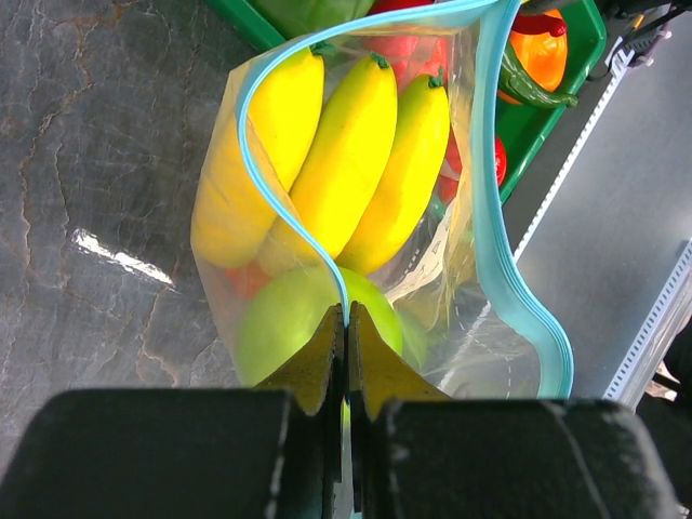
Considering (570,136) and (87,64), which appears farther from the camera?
(570,136)

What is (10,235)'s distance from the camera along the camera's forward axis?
0.891 feet

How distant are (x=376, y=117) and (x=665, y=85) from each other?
1.928 ft

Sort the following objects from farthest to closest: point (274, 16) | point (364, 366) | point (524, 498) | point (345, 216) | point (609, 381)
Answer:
point (609, 381) → point (274, 16) → point (345, 216) → point (364, 366) → point (524, 498)

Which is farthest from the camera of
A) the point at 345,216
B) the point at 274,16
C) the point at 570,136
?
the point at 570,136

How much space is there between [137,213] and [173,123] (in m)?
0.069

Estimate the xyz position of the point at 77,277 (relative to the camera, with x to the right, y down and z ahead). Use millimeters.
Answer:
(-193, 11, 295)

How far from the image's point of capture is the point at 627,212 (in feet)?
1.921

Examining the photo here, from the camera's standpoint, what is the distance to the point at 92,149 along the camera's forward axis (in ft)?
0.924

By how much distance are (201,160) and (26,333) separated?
170 millimetres

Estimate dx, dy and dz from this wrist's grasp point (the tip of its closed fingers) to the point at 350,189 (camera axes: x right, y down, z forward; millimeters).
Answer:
(1, -49, 32)

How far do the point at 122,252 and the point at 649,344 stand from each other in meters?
0.794

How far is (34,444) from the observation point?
1.23 inches

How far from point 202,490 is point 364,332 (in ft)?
0.298

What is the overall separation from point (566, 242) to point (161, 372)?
485 millimetres

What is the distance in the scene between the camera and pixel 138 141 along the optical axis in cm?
29.3

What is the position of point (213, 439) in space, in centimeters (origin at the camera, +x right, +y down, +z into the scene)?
(-1.0, 1.3, 3.1)

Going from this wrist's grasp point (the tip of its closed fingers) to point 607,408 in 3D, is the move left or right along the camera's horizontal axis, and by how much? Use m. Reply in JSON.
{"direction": "right", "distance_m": 0.022}

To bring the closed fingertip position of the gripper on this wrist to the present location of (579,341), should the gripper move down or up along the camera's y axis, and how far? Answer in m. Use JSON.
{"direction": "down", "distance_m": 0.097}

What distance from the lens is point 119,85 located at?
0.919 ft

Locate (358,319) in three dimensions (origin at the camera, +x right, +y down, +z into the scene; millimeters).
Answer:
(2, 18, 133)

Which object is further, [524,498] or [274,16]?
[274,16]

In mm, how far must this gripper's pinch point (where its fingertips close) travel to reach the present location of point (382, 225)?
64

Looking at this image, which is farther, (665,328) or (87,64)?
(665,328)

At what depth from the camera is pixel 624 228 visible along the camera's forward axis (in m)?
0.592

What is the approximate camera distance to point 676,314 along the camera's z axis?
2.383 ft

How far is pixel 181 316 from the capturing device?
1.100 ft
